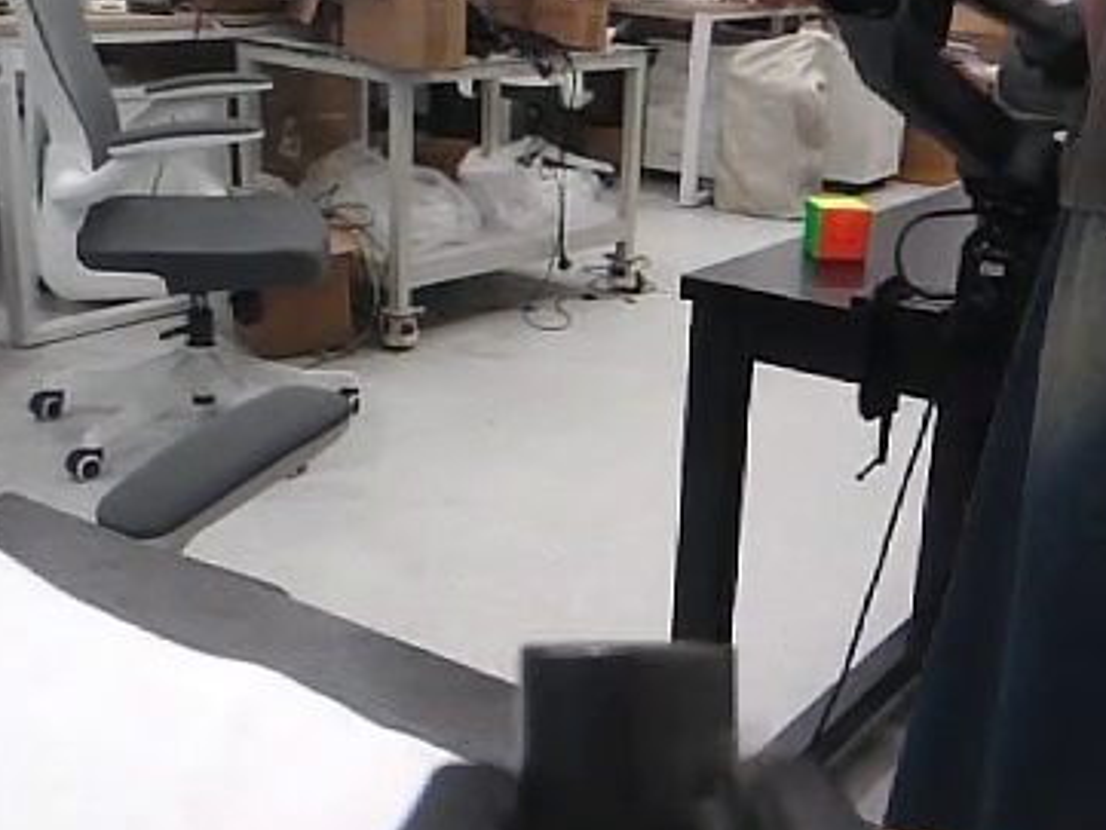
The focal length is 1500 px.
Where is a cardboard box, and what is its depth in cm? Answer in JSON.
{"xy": [409, 16], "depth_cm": 332.8}
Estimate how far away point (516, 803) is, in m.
0.11
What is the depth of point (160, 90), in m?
3.25
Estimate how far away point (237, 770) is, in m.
0.60
